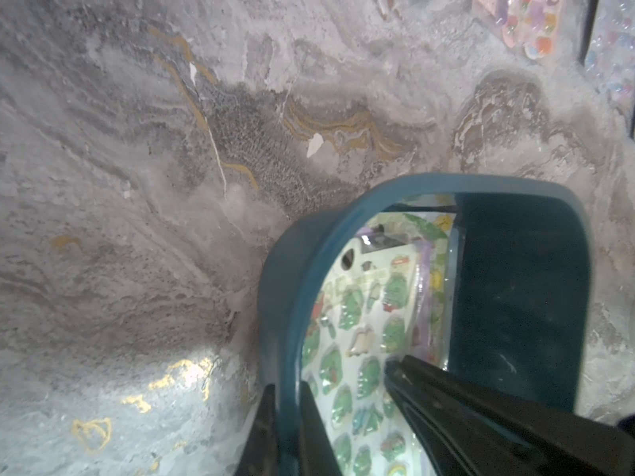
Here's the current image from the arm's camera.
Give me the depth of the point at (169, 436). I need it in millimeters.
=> 113
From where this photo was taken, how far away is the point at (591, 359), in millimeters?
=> 330
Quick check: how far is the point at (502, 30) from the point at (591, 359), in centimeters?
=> 33.9
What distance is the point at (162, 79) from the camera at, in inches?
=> 3.9
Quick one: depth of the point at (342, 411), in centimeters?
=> 12.8
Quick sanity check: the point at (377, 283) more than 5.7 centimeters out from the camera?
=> yes
